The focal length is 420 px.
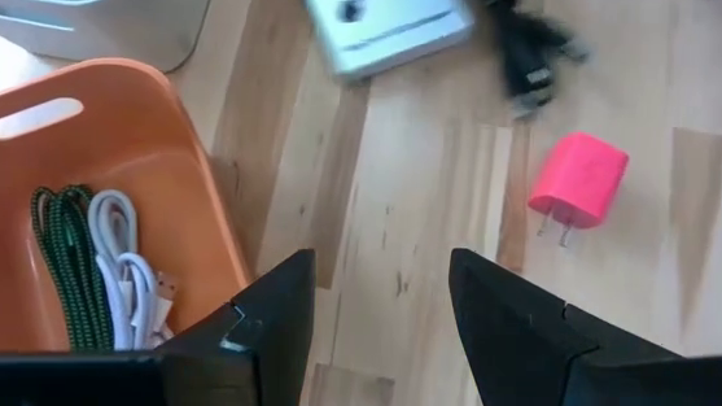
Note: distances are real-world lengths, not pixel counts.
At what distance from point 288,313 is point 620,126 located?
0.845 feet

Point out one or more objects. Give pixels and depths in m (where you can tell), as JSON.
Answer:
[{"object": "white cable", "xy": [131, 273]}, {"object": "green braided cable", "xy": [58, 253]}, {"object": "red-orange bin", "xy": [196, 208], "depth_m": 0.242}]

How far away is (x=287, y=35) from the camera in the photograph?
0.872 ft

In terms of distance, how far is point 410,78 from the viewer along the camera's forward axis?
0.26 metres

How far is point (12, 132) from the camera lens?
19.5cm

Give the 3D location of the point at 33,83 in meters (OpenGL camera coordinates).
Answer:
(-0.140, 0.051, -0.174)

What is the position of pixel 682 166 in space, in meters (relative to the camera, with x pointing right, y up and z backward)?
(0.192, 0.022, -0.251)

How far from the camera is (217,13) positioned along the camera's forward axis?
26.8 centimetres

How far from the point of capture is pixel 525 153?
0.25m

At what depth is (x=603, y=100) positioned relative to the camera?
25.9 centimetres

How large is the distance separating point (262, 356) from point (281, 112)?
0.700ft

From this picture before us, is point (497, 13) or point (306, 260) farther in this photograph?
point (497, 13)

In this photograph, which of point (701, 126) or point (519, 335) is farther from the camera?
point (701, 126)

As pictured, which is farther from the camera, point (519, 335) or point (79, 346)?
point (79, 346)

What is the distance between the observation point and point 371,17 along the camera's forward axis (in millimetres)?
250

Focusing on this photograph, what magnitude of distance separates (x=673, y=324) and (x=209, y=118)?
293mm

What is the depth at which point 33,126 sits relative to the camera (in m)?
0.20

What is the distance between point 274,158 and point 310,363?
11.9 centimetres
